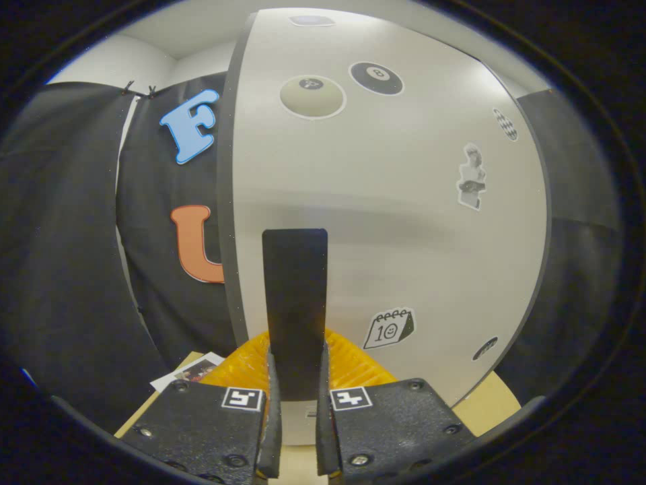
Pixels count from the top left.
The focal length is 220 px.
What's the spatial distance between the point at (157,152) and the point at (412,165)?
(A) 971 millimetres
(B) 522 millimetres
(A) 971 millimetres
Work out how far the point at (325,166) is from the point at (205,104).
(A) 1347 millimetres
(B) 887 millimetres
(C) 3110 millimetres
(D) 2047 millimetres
(B) 887 millimetres
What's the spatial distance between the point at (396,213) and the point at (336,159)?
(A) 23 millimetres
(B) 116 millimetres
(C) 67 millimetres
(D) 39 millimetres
(C) 67 millimetres
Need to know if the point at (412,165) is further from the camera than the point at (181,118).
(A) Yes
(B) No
(B) No
